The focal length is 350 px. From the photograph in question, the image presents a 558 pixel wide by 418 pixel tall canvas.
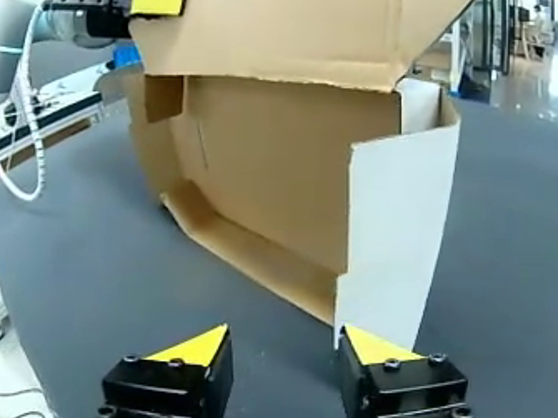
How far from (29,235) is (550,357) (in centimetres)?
48.6

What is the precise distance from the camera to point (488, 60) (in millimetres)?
2007

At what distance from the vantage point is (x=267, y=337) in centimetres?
19.7

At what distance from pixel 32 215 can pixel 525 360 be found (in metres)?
0.514

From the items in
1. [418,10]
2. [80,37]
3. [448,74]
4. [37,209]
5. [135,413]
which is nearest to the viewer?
[135,413]

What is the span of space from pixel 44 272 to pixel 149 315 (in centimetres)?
14.0

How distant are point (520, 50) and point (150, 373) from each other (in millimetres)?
6215

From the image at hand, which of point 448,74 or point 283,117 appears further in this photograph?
point 448,74

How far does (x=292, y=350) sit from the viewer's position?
0.187 metres

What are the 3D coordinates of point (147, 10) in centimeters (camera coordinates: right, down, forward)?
(-8.2, -12.1, 18.0)

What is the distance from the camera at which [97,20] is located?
0.228 meters

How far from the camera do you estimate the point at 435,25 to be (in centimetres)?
8.8

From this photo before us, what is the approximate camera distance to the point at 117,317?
220 millimetres

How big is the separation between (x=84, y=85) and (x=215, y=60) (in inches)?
100.80

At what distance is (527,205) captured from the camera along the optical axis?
26.9 centimetres

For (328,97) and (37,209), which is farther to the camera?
(37,209)

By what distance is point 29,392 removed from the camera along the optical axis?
86.9 centimetres

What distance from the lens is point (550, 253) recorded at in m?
0.212

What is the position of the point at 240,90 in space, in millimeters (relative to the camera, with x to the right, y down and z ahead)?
(-25, -77, 218)

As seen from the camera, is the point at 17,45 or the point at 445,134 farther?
the point at 17,45

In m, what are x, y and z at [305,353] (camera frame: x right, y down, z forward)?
(0.014, 0.081, 0.184)

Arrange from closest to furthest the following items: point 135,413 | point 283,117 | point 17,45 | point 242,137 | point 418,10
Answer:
1. point 135,413
2. point 418,10
3. point 283,117
4. point 242,137
5. point 17,45

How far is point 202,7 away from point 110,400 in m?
0.185
